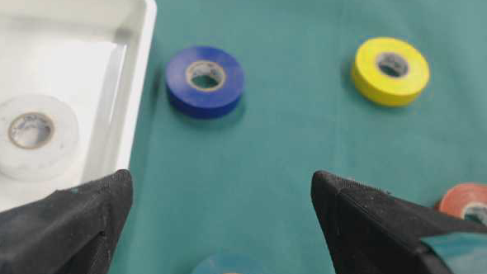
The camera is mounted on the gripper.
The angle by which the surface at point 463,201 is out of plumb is 80 degrees.
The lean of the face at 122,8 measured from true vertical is 16 degrees.
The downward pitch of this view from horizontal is 56 degrees.
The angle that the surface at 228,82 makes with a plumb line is 85 degrees.
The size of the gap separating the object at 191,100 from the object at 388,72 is 0.11 meters.
